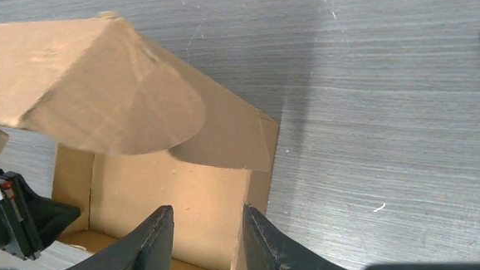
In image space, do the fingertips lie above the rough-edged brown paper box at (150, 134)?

no

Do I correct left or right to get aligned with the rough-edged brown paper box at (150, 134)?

left

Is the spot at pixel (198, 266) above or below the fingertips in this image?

below

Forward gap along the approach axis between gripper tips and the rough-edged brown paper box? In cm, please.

1.4

